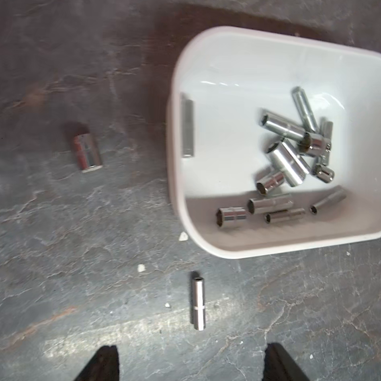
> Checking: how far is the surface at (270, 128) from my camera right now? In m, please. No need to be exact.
0.28 meters
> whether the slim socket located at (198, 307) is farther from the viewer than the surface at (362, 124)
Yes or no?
No
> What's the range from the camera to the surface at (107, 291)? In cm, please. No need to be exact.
24 centimeters
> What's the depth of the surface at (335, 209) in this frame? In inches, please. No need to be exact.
12 inches
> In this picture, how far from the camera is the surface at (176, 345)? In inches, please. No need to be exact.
10 inches
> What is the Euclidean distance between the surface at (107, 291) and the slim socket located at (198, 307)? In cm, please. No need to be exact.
9 centimeters
